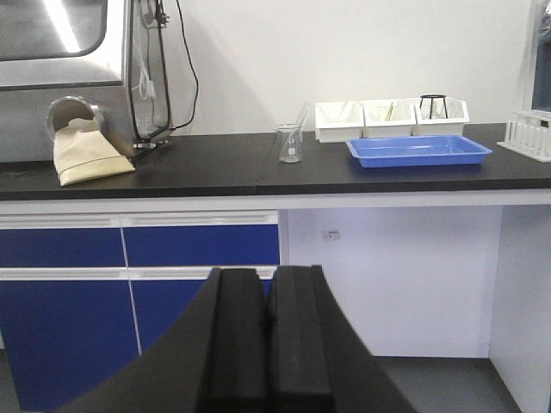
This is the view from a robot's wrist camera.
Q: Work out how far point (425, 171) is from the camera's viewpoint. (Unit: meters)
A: About 0.982 m.
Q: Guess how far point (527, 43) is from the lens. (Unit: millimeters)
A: About 1461 mm.
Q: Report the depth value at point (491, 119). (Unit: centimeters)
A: About 155.2 cm.
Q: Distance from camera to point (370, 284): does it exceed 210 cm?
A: No.
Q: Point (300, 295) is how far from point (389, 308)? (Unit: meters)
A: About 1.434 m.
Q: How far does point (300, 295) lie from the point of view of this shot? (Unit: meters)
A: About 0.095 m.
